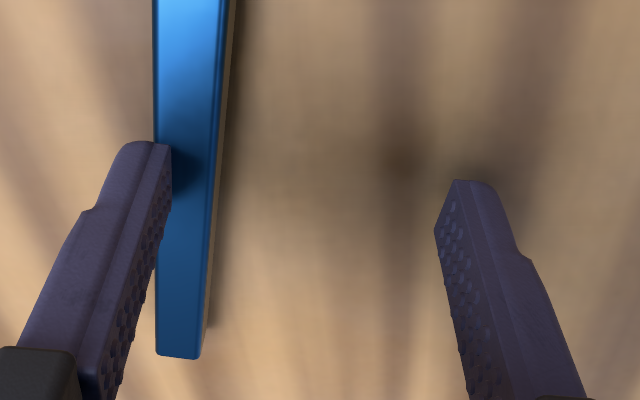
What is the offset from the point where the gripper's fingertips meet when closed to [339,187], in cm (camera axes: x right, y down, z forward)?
(0.7, -0.1, 1.5)

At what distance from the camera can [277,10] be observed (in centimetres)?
11.6

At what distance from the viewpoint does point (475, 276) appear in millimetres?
109

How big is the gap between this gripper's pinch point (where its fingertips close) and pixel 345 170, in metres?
0.01

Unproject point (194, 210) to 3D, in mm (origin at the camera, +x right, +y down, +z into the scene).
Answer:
(-30, 2, 134)

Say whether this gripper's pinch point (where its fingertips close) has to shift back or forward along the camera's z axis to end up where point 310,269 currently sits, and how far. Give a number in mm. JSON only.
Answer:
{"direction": "forward", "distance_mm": 36}

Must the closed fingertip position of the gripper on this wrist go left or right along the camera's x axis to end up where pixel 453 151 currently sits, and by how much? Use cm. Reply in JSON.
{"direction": "right", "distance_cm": 3.4}

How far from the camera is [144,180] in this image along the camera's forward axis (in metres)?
0.11

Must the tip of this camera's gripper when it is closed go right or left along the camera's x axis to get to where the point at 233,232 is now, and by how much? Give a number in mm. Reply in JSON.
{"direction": "left", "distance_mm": 22}

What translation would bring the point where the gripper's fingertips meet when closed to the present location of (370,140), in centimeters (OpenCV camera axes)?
(1.4, -1.2, 0.5)

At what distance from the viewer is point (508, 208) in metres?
0.15

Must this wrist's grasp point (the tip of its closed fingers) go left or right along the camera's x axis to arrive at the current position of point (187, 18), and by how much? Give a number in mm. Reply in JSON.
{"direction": "left", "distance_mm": 22}

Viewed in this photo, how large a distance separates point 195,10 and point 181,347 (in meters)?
0.11

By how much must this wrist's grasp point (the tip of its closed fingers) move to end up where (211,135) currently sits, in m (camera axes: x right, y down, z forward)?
(-0.021, -0.011, -0.010)

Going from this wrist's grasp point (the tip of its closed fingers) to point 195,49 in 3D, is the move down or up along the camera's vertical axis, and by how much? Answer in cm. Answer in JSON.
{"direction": "up", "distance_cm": 2.6}

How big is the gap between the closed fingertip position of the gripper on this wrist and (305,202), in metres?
0.02

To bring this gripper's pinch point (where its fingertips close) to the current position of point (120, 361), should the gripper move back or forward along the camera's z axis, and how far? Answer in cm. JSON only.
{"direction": "back", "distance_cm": 3.8}

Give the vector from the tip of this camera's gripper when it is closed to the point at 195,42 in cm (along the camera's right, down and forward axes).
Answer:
(-2.1, -2.7, -2.4)
